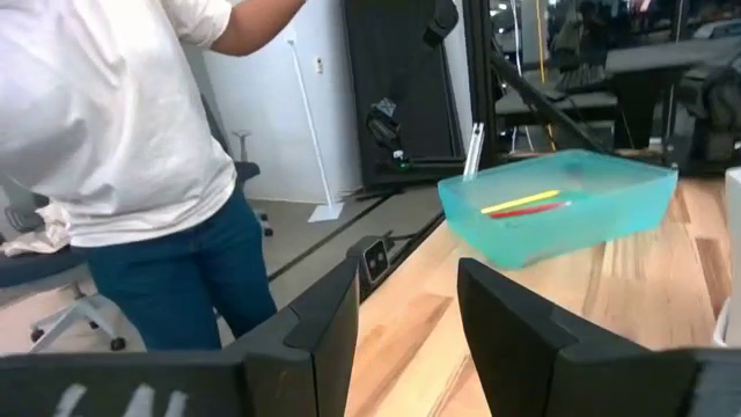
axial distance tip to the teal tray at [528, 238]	29.3 centimeters
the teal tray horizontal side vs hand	Right
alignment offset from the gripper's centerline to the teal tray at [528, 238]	16.1 centimeters right; 12.6 centimeters down
